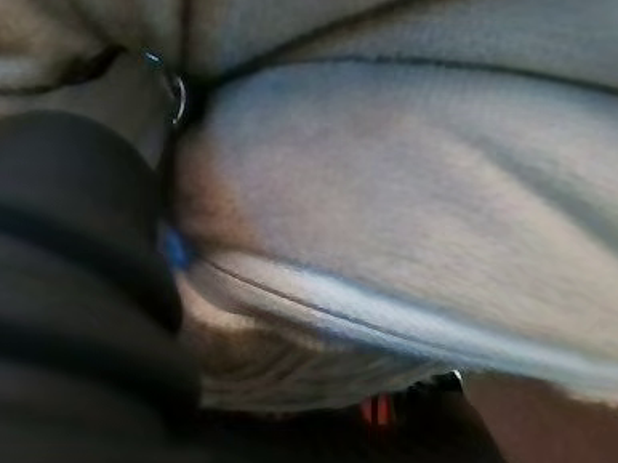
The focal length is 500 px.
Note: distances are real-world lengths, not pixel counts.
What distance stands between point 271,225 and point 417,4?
4.2 cm

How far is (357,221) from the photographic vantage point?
0.081 m

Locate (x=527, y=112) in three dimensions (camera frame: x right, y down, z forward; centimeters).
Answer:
(3.2, -1.8, 7.6)

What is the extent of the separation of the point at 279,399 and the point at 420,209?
51 millimetres

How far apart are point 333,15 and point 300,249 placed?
3.9 cm

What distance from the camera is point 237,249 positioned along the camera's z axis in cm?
8.7

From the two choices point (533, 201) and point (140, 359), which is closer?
point (140, 359)

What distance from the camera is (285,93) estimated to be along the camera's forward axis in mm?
86

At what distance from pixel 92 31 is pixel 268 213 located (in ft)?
0.160

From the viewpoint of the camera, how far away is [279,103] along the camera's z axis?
8.6 cm

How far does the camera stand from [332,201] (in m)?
0.082

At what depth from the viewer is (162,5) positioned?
0.080 meters

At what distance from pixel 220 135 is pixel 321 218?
0.96 inches

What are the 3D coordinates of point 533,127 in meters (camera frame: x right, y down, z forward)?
(0.032, -0.016, 0.076)

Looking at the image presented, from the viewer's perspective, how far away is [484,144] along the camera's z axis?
0.253ft

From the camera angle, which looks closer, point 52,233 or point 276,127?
point 52,233

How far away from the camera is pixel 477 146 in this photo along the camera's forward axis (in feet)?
0.253

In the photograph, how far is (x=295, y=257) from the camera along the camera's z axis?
84mm

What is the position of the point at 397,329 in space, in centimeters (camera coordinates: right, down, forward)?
(1.4, 1.5, 8.5)

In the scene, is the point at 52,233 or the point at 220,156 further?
the point at 220,156
